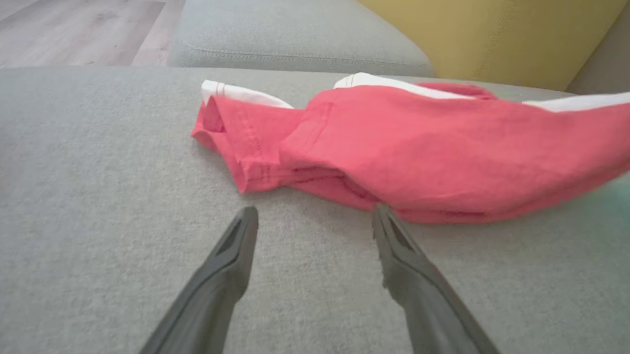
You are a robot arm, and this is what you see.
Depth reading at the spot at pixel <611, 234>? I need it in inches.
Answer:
It's about 9 inches away.
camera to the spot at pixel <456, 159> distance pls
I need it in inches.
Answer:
7 inches from the camera.
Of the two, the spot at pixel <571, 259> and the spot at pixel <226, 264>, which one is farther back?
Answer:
The spot at pixel <571, 259> is more distant.
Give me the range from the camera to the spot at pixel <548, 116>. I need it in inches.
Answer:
Its depth is about 8 inches.
